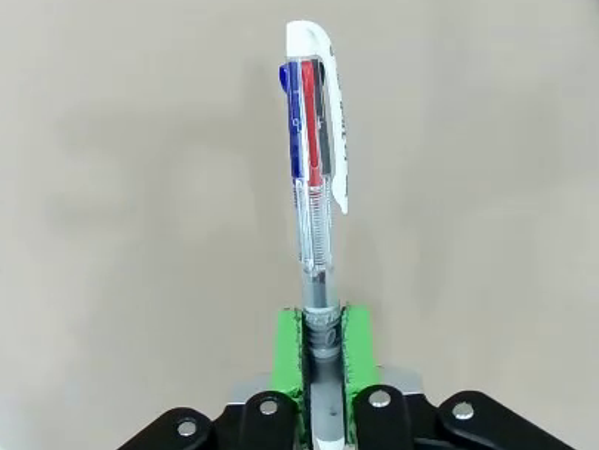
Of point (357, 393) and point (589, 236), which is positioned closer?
point (357, 393)

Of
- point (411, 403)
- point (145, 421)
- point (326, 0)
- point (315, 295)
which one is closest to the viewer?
point (411, 403)

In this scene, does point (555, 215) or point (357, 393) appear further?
point (555, 215)

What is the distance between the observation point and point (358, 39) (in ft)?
0.637

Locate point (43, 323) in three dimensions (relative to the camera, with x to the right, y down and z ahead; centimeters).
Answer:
(-11.6, 4.6, 22.3)

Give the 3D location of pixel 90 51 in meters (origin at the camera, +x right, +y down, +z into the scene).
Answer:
(-0.083, -0.068, 0.194)

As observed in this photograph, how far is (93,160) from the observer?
205 millimetres

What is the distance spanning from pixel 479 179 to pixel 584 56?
71 millimetres

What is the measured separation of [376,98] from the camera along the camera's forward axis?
200 millimetres

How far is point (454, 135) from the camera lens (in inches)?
8.03

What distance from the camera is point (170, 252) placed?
8.46 inches

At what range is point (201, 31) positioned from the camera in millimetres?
193

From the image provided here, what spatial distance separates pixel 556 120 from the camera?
0.202m

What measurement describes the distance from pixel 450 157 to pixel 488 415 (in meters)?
0.127

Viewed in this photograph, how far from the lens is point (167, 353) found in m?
0.226

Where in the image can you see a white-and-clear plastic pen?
(317,120)

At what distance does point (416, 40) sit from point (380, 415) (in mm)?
145

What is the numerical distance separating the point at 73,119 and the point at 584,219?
0.221 metres
